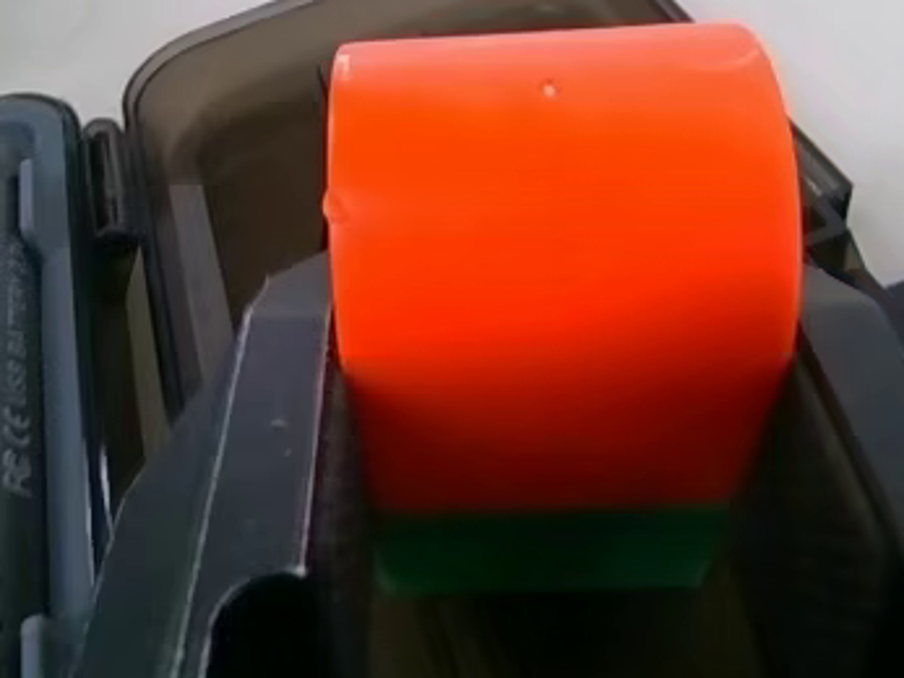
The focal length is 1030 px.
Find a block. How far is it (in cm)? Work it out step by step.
Pixel: (564, 264)
Opposite edges: (334, 322), (800, 299)
Apparent size = sqrt((800 - 334)^2 + (322 - 299)^2) = 467 px
Physical size ≈ 3.1 cm
Depth = focal length * physical size / apparent size = 1030 * 3.1 / 467 = 6.8 cm
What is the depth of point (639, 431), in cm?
7.1
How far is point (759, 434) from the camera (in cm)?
7.2
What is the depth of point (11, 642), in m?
0.09
